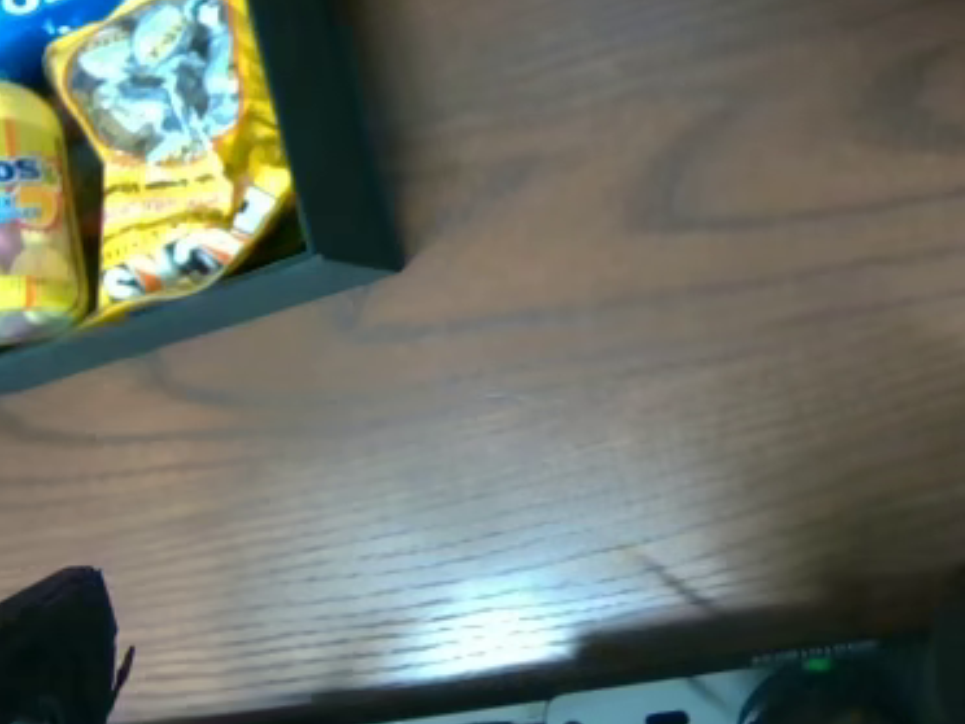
<question>To push the yellow snack packet seen at 151,71 aside, should the gripper travel along the left or right part of the frame?</question>
<answer>left</answer>
<question>Suppose the yellow snack packet seen at 151,71 gets flicked horizontally so it leaves the picture as soon as possible. Does it go left or right?</question>
<answer>left</answer>
